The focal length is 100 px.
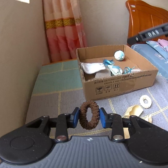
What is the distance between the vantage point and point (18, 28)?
252mm

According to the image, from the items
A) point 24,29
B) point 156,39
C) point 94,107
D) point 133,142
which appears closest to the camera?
point 133,142

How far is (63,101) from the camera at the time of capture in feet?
0.95

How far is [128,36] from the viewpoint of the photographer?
3.439 ft

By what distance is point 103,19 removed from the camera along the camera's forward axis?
3.200 ft

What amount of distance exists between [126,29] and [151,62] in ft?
2.08

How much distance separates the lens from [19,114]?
0.23m

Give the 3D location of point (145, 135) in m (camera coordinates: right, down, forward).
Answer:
(0.044, 0.037, 0.052)

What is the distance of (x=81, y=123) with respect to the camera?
13.7 cm

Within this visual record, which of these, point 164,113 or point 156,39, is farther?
point 156,39

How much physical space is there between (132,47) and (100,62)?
86.5 cm

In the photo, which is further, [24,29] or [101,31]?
[101,31]

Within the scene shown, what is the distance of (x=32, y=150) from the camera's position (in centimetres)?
4.3

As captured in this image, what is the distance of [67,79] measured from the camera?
0.37 metres

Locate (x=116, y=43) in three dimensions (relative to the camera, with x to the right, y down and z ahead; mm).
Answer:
(438, -569, 1198)

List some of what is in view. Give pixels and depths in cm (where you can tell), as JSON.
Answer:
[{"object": "grey blanket", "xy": [67, 103], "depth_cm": 28.1}, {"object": "brown scrunchie", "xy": [89, 115]}, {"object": "box", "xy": [116, 82], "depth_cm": 24.9}]

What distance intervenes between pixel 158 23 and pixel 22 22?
5.113 feet

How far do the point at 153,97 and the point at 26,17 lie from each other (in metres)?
0.62
